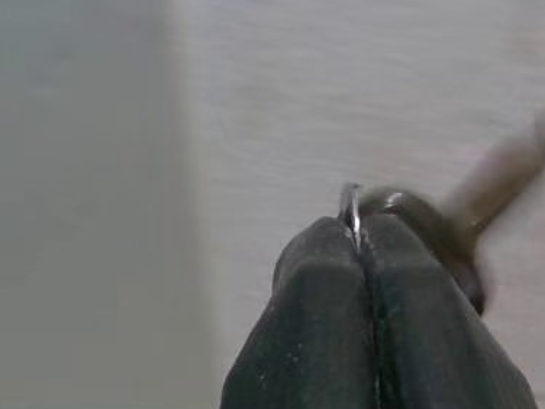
excess range of point x=293, y=170 relative to point x=410, y=241 ... 6.4 centimetres
Euclidean distance the blurred key at x=519, y=157 to point x=410, y=241 ... 6.3 centimetres
the blurred key at x=519, y=157 depth estimate ... 13.2 centimetres
point x=118, y=60 depth estimate ... 15.2 centimetres
point x=286, y=25 depth ... 14.1 centimetres
closer one (point x=271, y=21, point x=371, y=266) ... point x=371, y=266
point x=471, y=52 z distance from camera ... 13.1 centimetres
spatial distance point x=118, y=60 to point x=271, y=21 ... 4.2 centimetres
